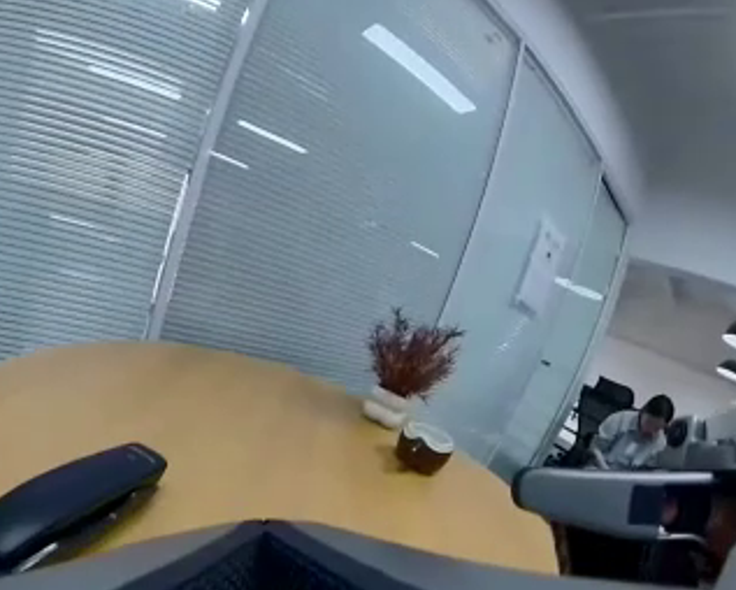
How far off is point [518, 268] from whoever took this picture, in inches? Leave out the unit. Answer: 73.4
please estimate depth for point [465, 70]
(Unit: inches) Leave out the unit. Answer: 54.5
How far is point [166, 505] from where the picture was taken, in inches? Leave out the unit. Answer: 10.4
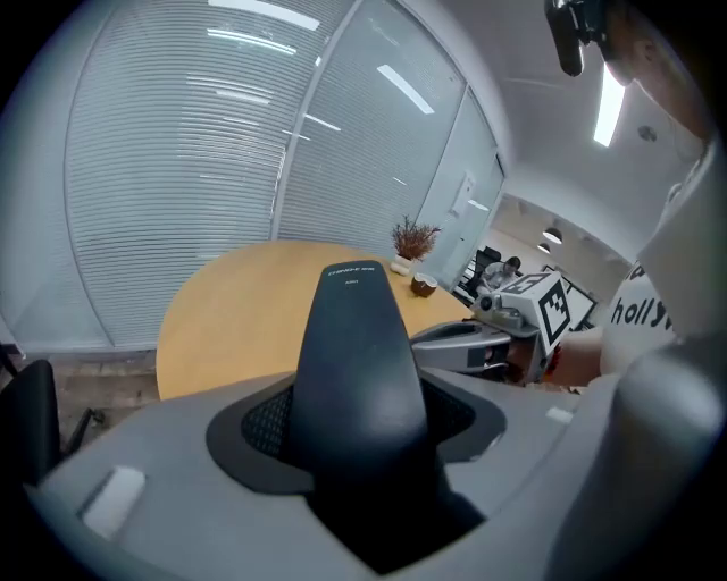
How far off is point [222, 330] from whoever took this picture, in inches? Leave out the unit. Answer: 9.6
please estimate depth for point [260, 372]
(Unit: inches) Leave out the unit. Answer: 8.5
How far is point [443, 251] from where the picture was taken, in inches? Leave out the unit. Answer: 80.5
